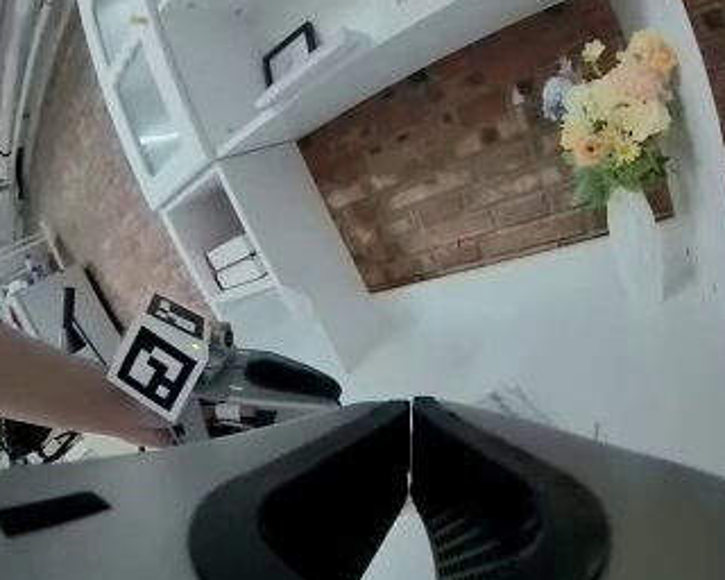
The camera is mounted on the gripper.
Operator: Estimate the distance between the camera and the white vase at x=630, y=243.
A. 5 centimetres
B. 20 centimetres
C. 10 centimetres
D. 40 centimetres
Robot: D
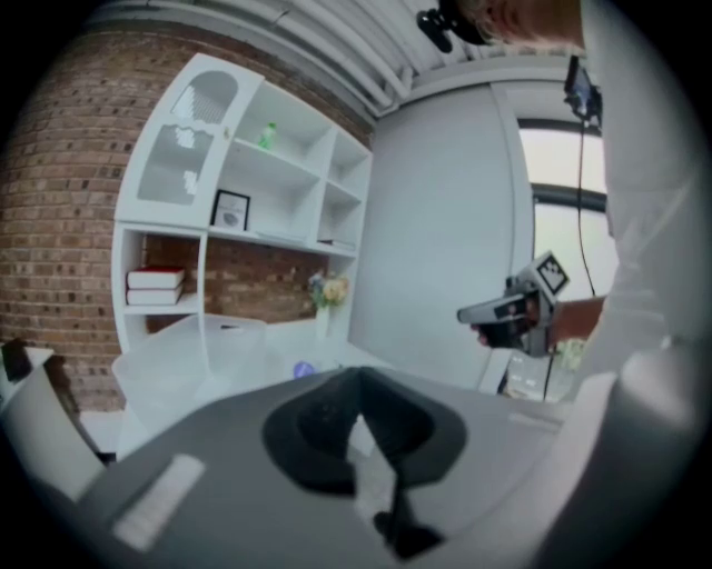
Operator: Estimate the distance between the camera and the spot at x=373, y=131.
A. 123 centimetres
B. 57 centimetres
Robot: A
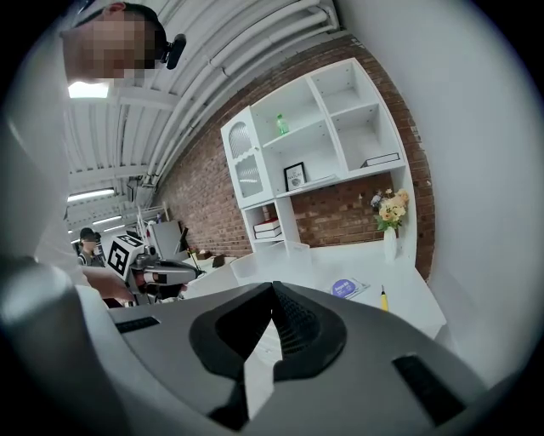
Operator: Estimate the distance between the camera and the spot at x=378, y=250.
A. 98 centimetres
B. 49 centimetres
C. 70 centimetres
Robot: C
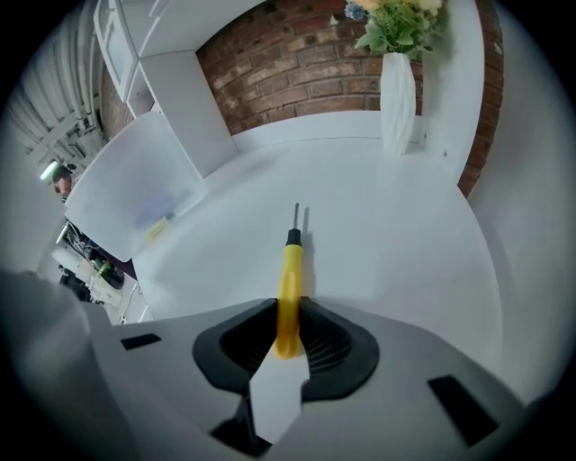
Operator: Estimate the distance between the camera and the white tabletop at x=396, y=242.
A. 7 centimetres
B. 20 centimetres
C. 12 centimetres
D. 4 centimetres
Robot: C
